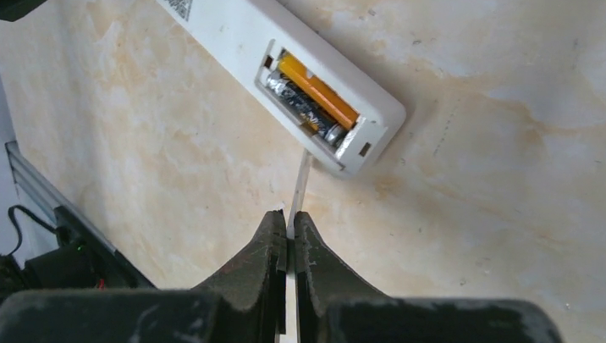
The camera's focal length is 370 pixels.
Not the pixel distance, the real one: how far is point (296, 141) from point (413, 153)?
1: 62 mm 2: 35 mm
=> 1: 62 mm
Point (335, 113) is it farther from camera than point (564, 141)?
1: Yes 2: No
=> 1: Yes
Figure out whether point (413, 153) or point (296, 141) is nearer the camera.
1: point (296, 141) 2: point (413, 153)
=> 2: point (413, 153)
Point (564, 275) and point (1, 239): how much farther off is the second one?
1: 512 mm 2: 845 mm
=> 1: 512 mm
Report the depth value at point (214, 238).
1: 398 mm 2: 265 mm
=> 2: 265 mm
